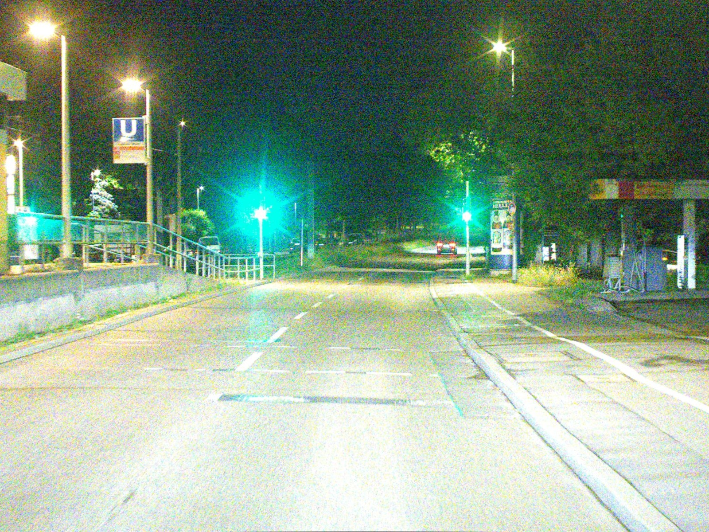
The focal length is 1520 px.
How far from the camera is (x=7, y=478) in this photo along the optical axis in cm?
987

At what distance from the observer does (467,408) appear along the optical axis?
1450 cm

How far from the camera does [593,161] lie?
3453cm

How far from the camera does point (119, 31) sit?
70.8 m

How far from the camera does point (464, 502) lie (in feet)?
30.2

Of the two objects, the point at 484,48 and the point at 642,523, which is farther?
the point at 484,48

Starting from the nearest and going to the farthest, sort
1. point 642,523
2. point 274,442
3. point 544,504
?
point 642,523
point 544,504
point 274,442

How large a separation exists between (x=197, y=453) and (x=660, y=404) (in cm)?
460

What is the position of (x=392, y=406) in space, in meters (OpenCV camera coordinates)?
(0.37, 1.33, 14.52)

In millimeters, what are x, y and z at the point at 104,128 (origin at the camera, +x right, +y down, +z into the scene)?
(-11585, -6307, 70331)

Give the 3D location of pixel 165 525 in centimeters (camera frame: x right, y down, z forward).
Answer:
(-102, 139, 820)

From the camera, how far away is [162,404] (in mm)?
14215

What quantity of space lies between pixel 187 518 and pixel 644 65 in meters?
26.8

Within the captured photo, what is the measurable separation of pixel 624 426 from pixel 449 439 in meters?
1.39

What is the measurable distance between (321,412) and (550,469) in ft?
11.2

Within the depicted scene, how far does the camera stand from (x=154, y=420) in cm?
1306

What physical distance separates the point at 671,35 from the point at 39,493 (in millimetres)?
27497

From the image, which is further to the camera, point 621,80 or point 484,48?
point 484,48

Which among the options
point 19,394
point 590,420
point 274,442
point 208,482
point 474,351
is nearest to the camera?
point 208,482

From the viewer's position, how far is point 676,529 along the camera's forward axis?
7.89m

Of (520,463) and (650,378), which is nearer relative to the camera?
(520,463)

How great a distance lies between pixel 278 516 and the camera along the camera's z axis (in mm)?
8628

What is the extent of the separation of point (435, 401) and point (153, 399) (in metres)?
2.79
